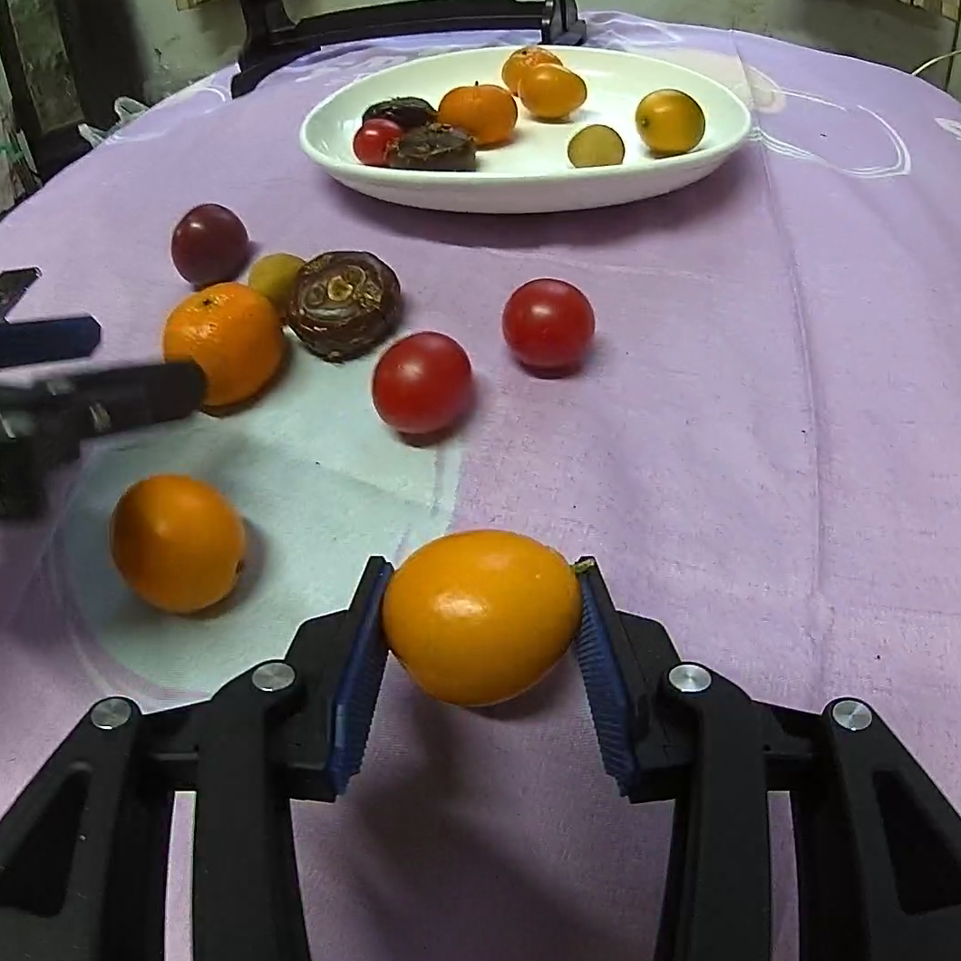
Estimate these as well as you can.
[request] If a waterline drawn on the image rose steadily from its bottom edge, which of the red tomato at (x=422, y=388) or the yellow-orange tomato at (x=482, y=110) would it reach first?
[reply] the red tomato
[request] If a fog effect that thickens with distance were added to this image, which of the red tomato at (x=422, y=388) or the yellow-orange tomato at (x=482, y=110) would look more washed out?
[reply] the yellow-orange tomato
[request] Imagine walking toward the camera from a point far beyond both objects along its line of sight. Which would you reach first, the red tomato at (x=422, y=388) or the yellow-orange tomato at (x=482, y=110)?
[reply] the yellow-orange tomato
